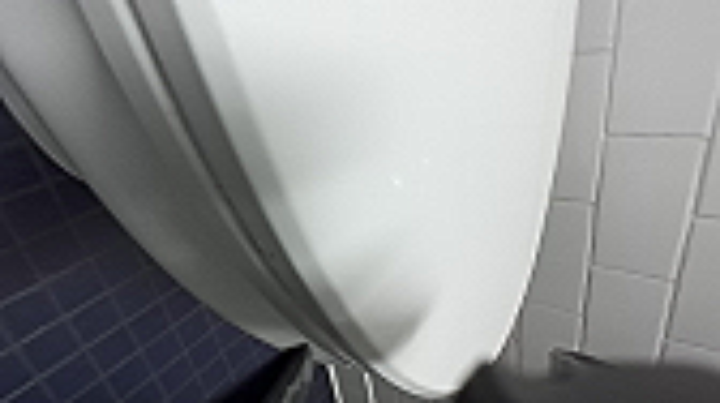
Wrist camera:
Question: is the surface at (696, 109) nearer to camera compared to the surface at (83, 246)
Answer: yes

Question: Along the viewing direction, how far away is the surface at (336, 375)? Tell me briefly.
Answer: The range from the camera to the surface at (336, 375) is 908 mm.

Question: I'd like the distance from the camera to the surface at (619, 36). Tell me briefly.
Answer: The camera sees the surface at (619, 36) at a depth of 350 mm.

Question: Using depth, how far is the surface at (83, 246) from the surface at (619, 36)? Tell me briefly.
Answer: The 3D distance between the surface at (83, 246) and the surface at (619, 36) comes to 630 mm.

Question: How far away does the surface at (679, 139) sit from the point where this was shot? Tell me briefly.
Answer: The depth of the surface at (679, 139) is 354 mm.

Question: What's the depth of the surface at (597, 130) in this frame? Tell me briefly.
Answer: The depth of the surface at (597, 130) is 390 mm.

